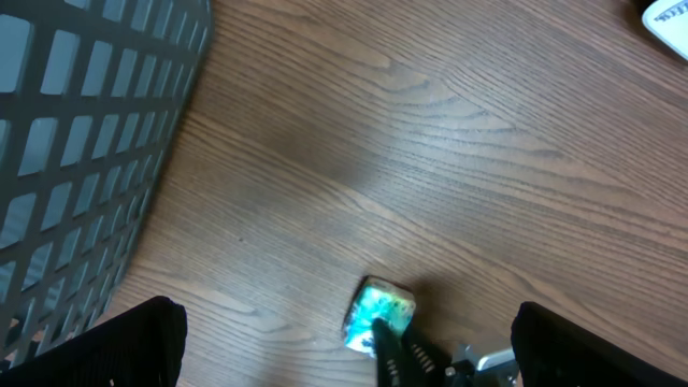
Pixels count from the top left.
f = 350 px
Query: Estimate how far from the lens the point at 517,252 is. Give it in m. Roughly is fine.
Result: Depth: 0.35 m.
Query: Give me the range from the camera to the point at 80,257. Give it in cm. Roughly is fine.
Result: Roughly 22 cm.
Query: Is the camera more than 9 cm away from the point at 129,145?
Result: Yes
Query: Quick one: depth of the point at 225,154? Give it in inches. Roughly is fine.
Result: Approximately 13 in.
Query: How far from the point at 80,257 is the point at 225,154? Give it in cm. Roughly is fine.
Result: Roughly 15 cm.
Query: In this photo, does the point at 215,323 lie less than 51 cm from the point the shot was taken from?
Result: Yes
